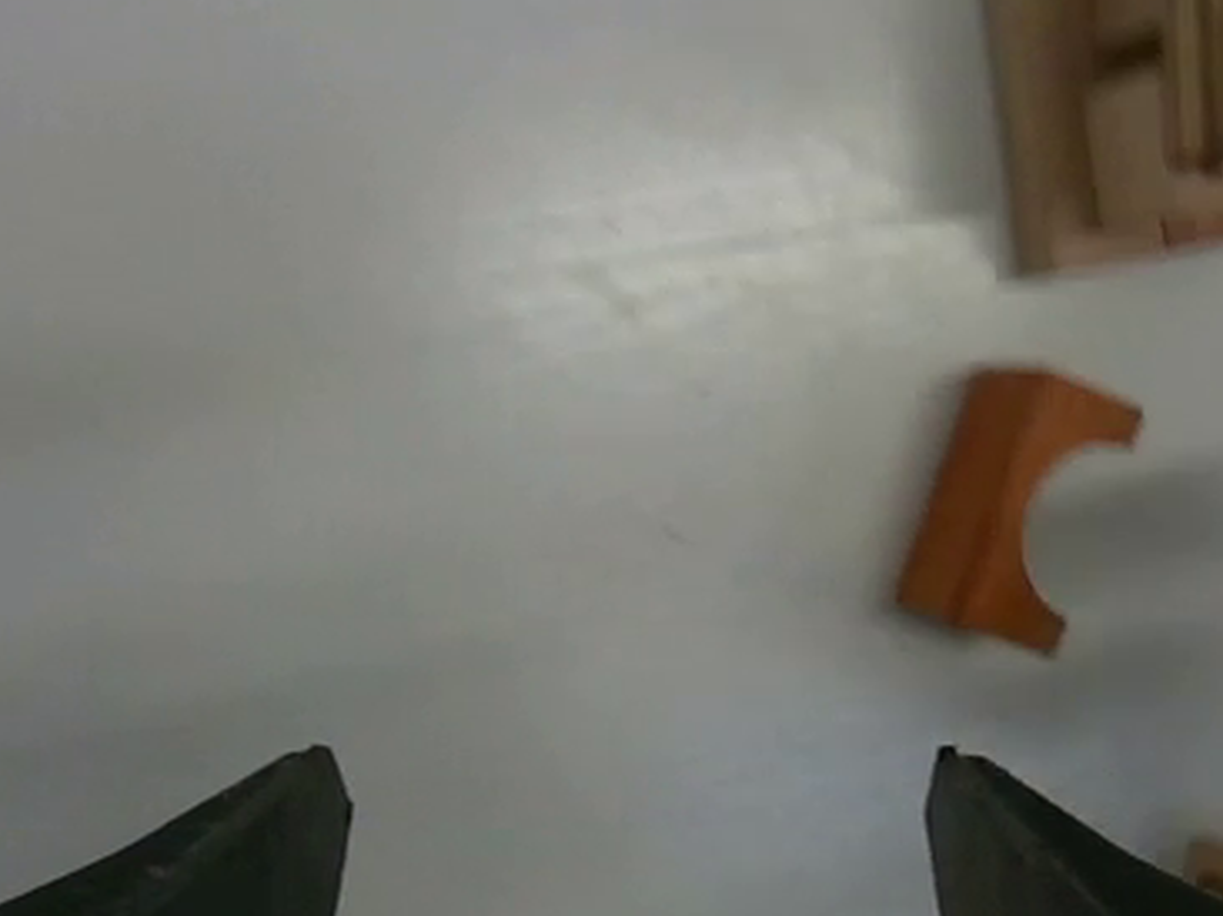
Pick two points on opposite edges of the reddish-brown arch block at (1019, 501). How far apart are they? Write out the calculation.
True span ~ 5.7 cm
Endpoints: (975, 628), (1063, 379)
Span in pixels = sqrt((1063 - 975)**2 + (628 - 379)**2) = 264 px
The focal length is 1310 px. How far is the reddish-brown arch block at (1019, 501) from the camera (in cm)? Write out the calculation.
Distance = focal length * true span / span in pixels = 1310 * 5.7 / 264 = 28.3 cm
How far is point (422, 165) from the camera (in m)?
0.269
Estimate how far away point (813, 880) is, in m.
0.323
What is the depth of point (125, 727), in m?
0.274
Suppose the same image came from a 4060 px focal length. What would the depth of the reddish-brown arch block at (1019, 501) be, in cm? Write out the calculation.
Distance = focal length * true span / span in pixels = 4060 * 5.7 / 264 = 87.7 cm
